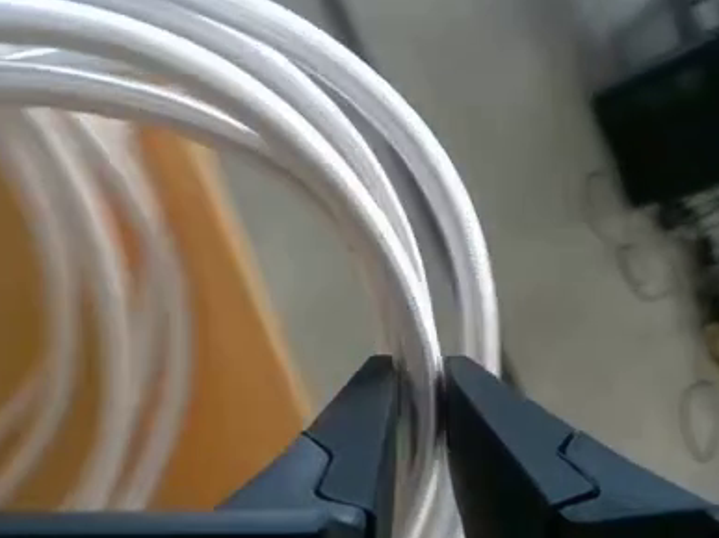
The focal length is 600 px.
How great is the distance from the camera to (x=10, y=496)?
14.6 centimetres

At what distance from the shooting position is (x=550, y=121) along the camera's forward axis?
2.012 meters

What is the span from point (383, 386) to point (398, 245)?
2.5cm

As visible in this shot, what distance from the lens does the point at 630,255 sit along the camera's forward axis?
215.4 centimetres

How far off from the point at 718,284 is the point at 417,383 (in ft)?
9.172

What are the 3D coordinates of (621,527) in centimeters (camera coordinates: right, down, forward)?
(2.3, 2.2, 5.1)

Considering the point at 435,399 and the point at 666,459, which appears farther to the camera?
the point at 666,459

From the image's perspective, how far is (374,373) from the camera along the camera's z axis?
0.317 feet

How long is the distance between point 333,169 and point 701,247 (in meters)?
2.822

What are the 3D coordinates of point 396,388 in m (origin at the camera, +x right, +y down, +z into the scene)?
(0.006, 0.019, 0.093)

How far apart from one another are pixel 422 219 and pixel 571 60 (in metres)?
2.325

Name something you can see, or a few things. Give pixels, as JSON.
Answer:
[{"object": "white cable", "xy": [342, 125]}]

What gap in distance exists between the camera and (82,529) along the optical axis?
0.034 meters

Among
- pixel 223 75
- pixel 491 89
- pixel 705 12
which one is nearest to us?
pixel 223 75

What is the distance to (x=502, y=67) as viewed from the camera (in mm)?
1904

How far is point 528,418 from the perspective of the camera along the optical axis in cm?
8.0

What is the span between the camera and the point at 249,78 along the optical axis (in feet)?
0.316

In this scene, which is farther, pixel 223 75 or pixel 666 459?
pixel 666 459
